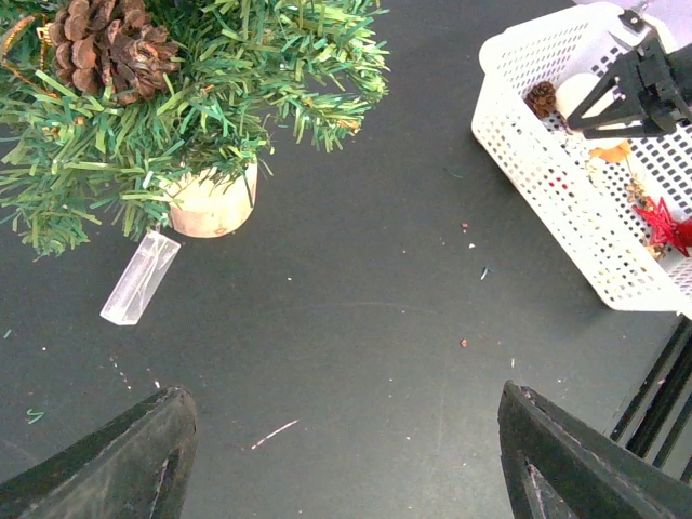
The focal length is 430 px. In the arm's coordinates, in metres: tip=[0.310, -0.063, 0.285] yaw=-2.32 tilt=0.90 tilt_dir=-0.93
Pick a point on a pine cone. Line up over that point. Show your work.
Pine cone: at (108, 43)
Going straight down, the gripper lands at: (274, 444)
Offset right in the image ≈ -0.085 m
Offset up in the image ≈ 0.124 m
Image right, in the arm's axes = (cos(yaw), sin(yaw)) = (cos(-2.32), sin(-2.32)) = (-0.681, -0.732)
Image up, in the arm's axes = (-sin(yaw), cos(yaw)) = (0.732, -0.681)
Move = offset right × image right + offset up × image up = -0.085 × (-0.681, -0.732) + 0.124 × (0.732, -0.681) = (0.149, -0.022) m
New position = tip + move = (0.310, -0.063) + (0.149, -0.022) = (0.459, -0.085) m
Distance to move = √(0.149² + (-0.022)²) = 0.151 m
Lined up to begin with (within 0.02 m)? 0.151 ≥ 0.02, so no
